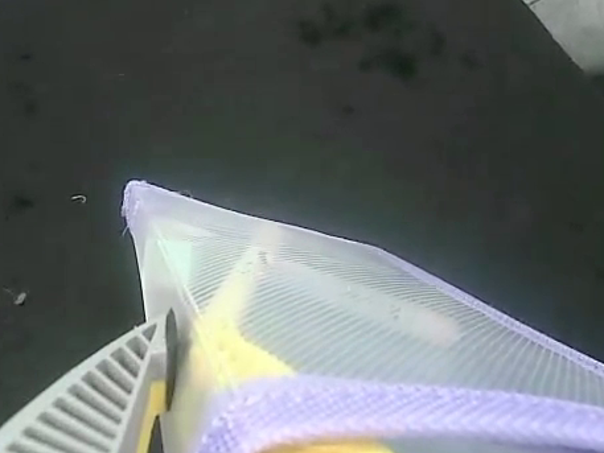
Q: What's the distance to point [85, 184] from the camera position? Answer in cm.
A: 32.9cm.
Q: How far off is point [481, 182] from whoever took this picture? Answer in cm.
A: 38.2cm.
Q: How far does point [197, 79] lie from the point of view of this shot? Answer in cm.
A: 36.5cm.
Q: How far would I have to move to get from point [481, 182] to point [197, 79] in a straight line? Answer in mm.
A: 185mm.
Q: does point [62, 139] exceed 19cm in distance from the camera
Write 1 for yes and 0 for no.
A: 1
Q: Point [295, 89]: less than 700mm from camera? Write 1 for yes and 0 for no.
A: 1
